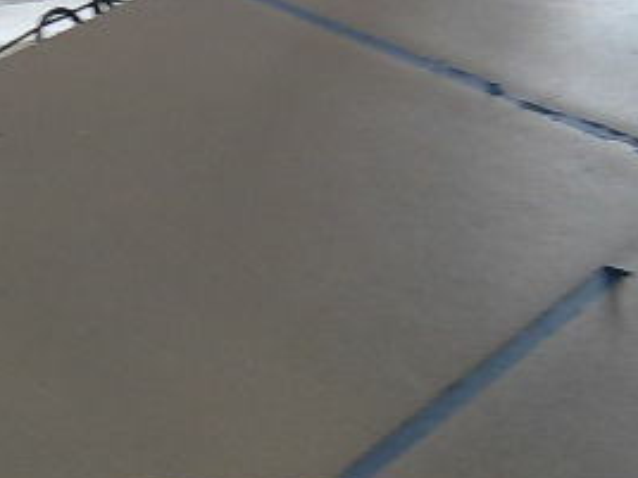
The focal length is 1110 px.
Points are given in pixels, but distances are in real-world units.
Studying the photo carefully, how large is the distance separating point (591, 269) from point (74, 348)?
230 millimetres

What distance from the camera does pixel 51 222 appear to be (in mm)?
556

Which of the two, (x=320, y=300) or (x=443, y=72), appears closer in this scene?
(x=320, y=300)

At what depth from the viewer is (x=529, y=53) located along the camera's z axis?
0.667 m

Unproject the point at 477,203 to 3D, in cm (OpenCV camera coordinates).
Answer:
(7.5, -1.7, 55.4)

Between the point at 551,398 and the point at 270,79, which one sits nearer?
the point at 551,398

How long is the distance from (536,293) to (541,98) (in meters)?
0.163

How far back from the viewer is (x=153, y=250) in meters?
0.534

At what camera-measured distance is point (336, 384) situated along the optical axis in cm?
45.9

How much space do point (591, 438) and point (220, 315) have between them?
6.38 inches

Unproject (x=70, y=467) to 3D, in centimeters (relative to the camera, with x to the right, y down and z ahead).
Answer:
(-9.7, 9.0, 42.5)

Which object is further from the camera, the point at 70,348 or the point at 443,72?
the point at 443,72

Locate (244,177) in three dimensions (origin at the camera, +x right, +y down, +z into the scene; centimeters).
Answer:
(-3.9, -3.2, 58.2)

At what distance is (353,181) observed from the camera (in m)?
0.573

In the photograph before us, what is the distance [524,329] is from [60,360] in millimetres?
198

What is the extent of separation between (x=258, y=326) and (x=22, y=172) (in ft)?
0.615

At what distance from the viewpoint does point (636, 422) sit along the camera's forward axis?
439 millimetres

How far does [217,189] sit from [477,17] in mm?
228

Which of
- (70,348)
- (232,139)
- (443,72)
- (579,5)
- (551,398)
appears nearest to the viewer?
(551,398)

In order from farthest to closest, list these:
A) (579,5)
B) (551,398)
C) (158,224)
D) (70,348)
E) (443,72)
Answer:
1. (579,5)
2. (443,72)
3. (158,224)
4. (70,348)
5. (551,398)

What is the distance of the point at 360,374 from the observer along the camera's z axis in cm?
46.2

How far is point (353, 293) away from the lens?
0.504 metres

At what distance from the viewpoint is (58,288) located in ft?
1.685
